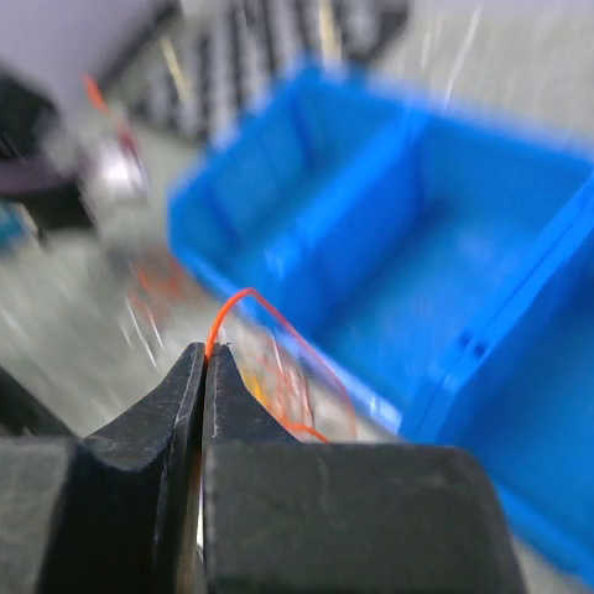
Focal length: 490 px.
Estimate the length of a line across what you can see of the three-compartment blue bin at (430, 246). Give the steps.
True span ≈ 23.7 cm
Opposite edges: (373, 417), (580, 155)
Span in pixels = √((580 − 373)² + (417 − 155)²) = 334 px
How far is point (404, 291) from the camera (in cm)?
45.6
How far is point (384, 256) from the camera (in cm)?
48.0
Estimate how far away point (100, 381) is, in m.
0.54
